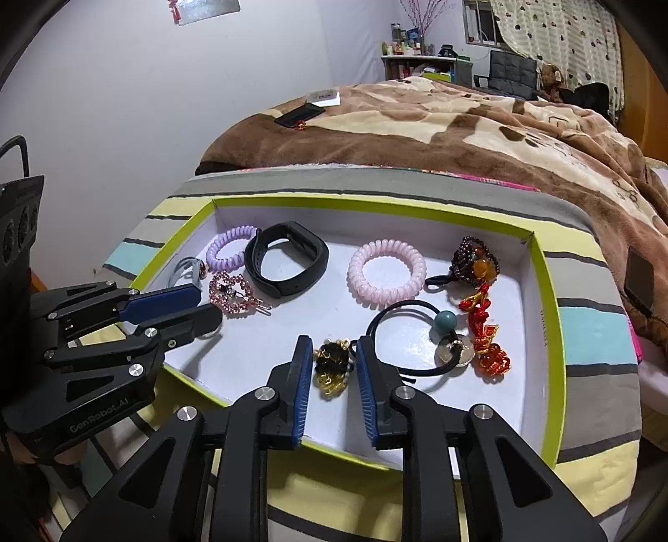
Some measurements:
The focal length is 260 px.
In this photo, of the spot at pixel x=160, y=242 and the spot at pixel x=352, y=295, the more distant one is the spot at pixel x=160, y=242.
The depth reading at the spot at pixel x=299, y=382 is 8.5 cm.
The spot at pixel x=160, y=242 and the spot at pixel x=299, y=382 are 27.0 cm apart.
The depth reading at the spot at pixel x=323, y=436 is 10.6 cm.
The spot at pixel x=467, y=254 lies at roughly 14.0 cm from the camera.
